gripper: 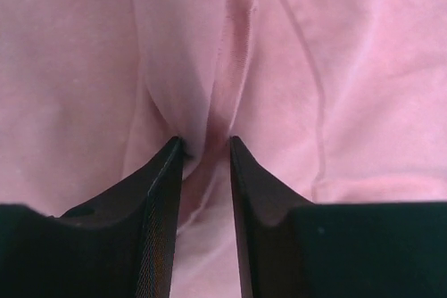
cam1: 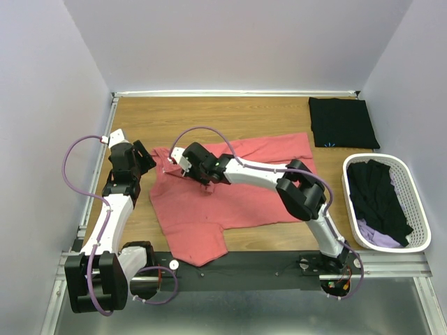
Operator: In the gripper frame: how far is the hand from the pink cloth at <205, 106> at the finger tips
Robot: 1.6 cm
